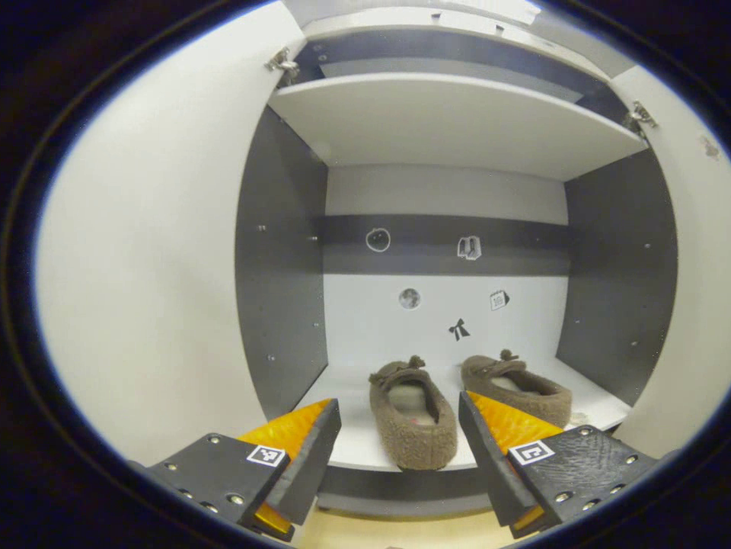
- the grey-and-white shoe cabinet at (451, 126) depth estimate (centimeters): 27.1
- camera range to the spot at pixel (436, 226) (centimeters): 42.8
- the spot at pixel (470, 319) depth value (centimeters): 43.3
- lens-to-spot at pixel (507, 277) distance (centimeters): 41.4
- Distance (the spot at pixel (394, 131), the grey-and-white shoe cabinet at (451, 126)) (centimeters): 8.5
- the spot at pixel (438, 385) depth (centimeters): 37.2
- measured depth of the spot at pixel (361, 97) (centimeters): 21.9
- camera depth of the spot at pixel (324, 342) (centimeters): 46.1
